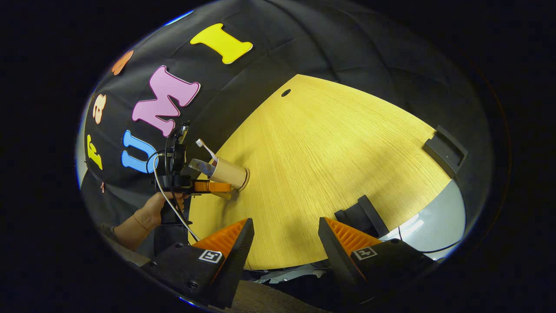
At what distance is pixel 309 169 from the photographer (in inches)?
10.54

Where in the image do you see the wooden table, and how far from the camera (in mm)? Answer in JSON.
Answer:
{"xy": [338, 152], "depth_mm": 237}

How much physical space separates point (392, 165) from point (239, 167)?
1.269ft

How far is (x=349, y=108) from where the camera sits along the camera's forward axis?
263 millimetres

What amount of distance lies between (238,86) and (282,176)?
1.863 ft

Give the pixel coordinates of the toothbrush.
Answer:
(204, 148)

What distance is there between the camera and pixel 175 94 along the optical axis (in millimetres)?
462

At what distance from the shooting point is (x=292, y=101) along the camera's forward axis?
0.470m

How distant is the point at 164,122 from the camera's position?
531 millimetres

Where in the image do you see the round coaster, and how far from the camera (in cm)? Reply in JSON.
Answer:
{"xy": [247, 179], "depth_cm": 41.1}

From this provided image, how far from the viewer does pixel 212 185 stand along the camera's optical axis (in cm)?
36.3

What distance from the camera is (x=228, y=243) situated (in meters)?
0.092

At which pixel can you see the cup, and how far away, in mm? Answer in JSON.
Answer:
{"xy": [228, 173], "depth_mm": 383}

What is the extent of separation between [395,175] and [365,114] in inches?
6.07

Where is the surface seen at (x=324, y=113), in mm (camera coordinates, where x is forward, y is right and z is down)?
(316, 113, -132)

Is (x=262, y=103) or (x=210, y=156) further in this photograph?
(x=210, y=156)

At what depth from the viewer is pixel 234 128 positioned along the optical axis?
0.765 m

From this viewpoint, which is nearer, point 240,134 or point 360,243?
point 360,243

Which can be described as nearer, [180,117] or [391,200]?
[391,200]

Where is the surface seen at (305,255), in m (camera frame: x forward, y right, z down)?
(0.175, 0.043, 0.175)

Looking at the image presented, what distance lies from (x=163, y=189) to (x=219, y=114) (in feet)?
1.786
